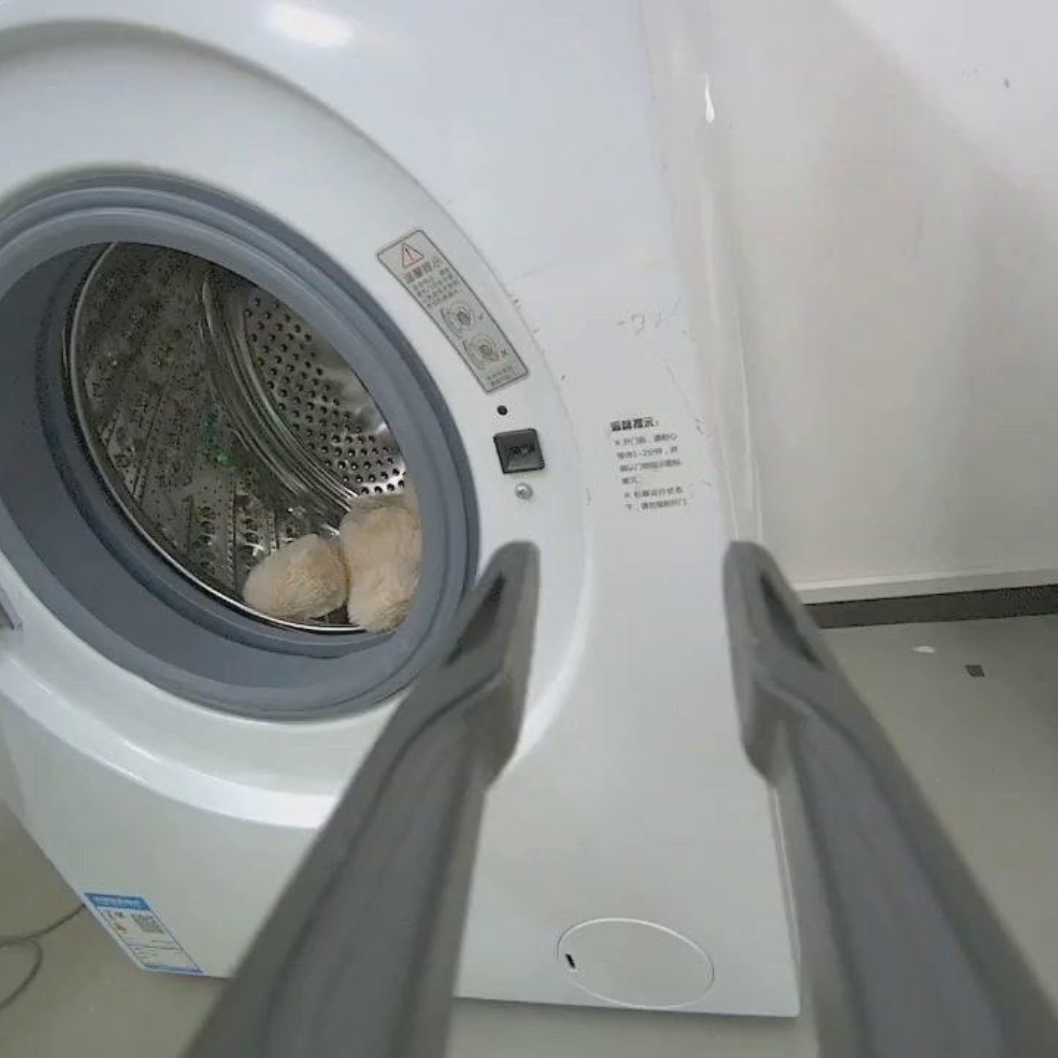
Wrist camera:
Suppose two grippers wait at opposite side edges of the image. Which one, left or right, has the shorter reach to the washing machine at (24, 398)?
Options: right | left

left

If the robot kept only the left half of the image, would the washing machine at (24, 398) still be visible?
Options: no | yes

yes

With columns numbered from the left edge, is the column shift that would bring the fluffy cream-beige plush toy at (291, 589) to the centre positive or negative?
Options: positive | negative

positive

